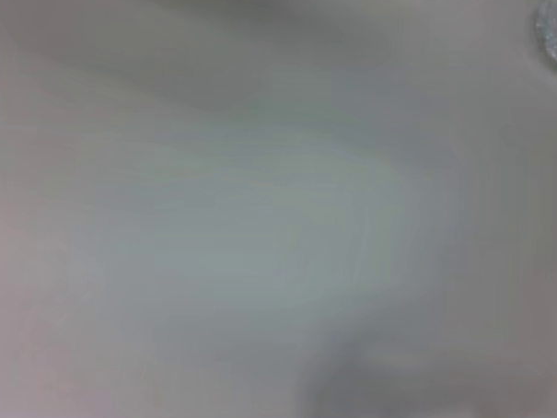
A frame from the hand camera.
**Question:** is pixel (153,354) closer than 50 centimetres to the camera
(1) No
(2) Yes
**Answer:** (2)

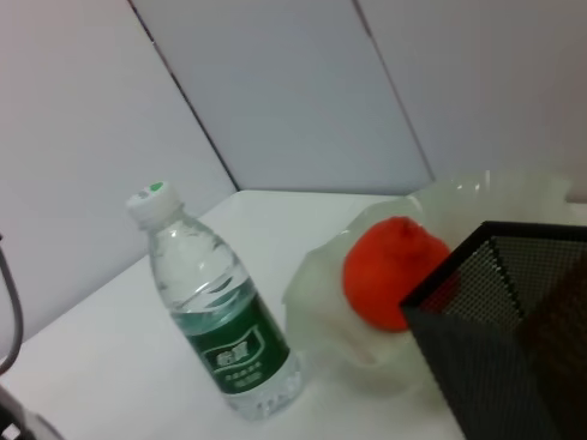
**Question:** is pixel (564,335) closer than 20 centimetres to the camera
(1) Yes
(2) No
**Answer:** (2)

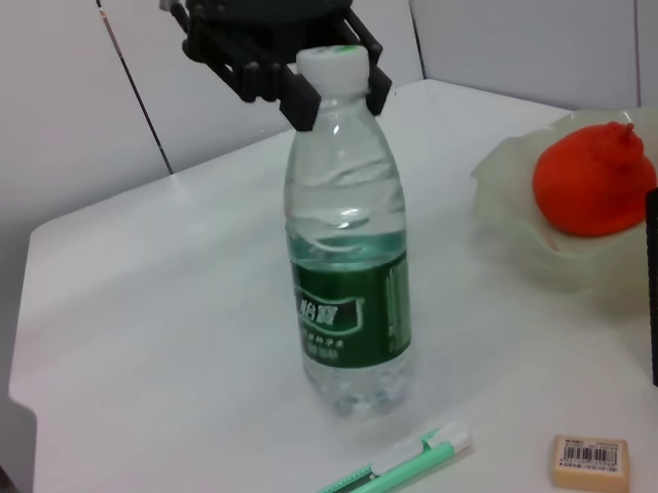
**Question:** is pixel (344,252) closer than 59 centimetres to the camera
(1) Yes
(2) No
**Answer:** (1)

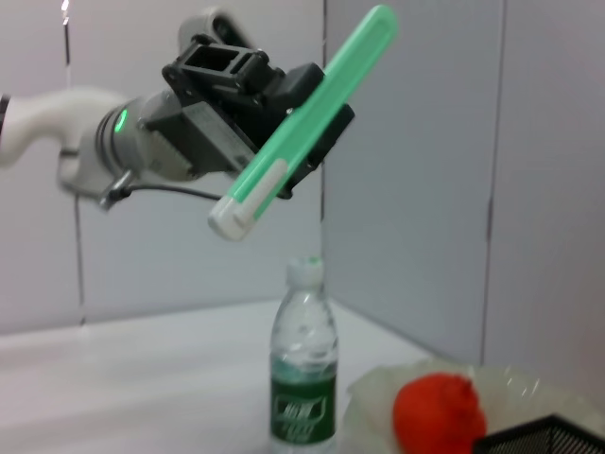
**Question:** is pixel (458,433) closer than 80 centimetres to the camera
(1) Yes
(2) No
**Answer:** (1)

